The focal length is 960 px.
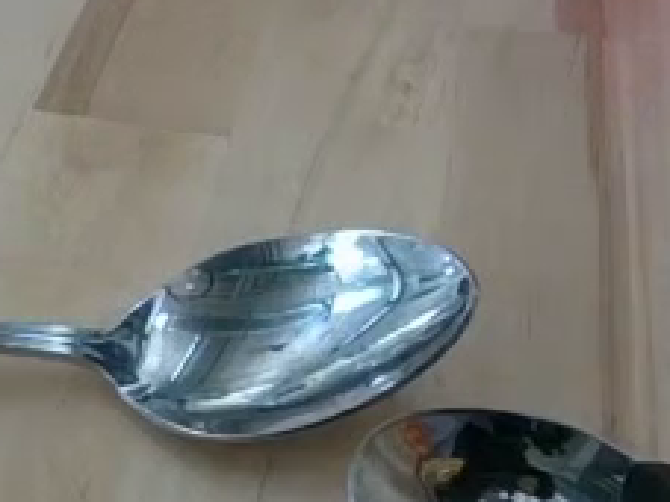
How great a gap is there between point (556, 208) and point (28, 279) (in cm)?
10.4

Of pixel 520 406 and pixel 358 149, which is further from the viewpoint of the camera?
pixel 358 149

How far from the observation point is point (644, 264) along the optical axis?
190 mm

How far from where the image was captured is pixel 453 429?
0.142m

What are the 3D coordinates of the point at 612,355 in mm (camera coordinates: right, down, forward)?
(48, 19, 176)

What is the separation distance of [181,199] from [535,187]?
7.1 cm

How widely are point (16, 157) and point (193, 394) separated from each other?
0.076 metres

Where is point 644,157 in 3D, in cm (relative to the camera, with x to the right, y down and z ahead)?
(6.2, -1.8, 20.9)

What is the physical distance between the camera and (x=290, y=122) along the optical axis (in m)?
0.209

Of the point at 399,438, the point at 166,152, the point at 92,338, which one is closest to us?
the point at 399,438

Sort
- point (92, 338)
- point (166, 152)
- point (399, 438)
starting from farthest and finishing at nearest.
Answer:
point (166, 152) → point (92, 338) → point (399, 438)

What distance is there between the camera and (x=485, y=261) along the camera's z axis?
0.617ft

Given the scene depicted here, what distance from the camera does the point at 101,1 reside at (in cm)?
23.2

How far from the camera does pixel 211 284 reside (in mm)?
162

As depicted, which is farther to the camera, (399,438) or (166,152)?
(166,152)

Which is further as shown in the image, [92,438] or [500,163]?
[500,163]

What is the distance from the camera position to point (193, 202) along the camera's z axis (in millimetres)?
192

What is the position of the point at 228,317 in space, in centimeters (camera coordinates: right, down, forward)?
(-1.8, 1.1, 15.7)

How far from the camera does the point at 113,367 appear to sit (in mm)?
159

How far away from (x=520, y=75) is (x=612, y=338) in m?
0.071

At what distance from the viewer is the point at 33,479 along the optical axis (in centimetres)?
15.0

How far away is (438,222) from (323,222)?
22mm

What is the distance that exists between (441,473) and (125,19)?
141 millimetres
